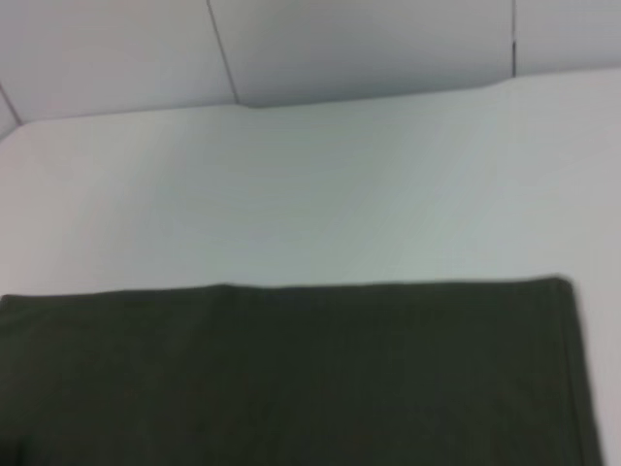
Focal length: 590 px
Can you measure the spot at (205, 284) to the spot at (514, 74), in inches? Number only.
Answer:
19.5
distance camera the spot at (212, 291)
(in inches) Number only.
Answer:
21.2
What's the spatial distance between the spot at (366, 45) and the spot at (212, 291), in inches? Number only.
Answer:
16.5
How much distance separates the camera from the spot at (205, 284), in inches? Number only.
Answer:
21.6
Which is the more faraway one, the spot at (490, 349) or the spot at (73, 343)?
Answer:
spot at (73, 343)
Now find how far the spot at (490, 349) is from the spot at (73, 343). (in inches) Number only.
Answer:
13.8
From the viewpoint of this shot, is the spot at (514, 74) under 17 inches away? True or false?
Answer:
False.
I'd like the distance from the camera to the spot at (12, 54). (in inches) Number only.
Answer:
35.4
